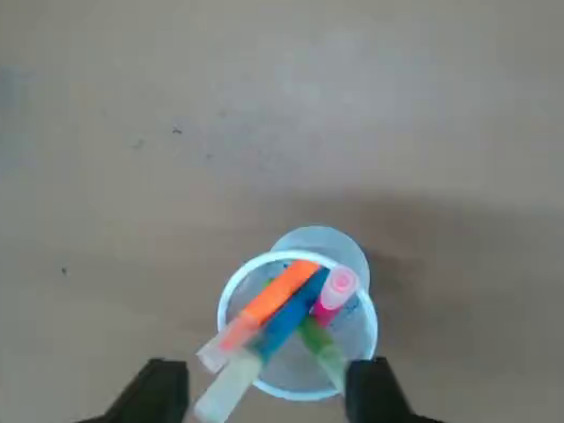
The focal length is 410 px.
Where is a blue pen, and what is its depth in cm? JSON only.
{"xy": [214, 406], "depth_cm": 21.3}
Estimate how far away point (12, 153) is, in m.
0.34
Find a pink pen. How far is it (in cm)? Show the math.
Pixel: (340, 283)
Endpoints: (323, 287), (344, 304)
Apparent size = sqrt((344 - 323)^2 + (304 - 287)^2) = 27 px
Physical size ≈ 1.5 cm
Depth = focal length * physical size / apparent size = 410 * 1.5 / 27 = 22.8 cm
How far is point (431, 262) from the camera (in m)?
0.30
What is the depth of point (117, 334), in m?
0.36
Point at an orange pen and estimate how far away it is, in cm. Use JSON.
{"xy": [214, 353], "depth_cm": 22.0}
